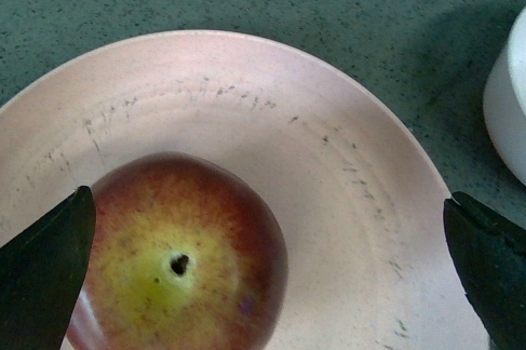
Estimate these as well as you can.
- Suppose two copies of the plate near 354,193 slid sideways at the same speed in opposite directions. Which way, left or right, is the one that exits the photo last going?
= left
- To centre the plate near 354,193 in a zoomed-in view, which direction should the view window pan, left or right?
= right
